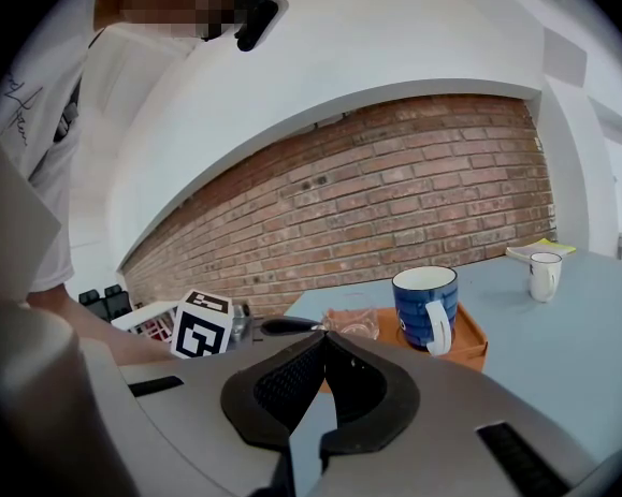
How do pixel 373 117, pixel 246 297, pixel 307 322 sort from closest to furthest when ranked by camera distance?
pixel 307 322
pixel 373 117
pixel 246 297

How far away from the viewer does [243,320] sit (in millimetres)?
194

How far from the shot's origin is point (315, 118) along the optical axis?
20.13 inches

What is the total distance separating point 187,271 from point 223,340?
122.7 centimetres

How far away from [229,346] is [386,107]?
809 mm

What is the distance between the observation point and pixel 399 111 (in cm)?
45.8

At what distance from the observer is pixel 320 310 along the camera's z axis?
490 mm

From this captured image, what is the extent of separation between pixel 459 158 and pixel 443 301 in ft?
2.045

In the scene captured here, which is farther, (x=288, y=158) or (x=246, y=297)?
(x=246, y=297)

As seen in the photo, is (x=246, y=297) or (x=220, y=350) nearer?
(x=220, y=350)

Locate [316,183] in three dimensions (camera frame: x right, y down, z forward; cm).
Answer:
(1.9, -25.9, 62.1)

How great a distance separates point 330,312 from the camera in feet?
1.014

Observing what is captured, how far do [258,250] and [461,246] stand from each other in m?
0.862

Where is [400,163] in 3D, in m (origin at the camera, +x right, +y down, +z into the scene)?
(0.314, -0.309, 0.499)

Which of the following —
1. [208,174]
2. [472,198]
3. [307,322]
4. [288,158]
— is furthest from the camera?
[208,174]

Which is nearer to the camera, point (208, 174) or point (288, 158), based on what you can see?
point (288, 158)

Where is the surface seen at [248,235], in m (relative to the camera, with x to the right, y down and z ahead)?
(-0.306, -0.064, 0.781)

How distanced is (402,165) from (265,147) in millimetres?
581

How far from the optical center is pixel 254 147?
611 mm

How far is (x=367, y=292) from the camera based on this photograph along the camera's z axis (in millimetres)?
526

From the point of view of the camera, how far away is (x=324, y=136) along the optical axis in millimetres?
577

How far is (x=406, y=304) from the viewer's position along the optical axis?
0.504 feet

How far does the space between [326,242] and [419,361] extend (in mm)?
591
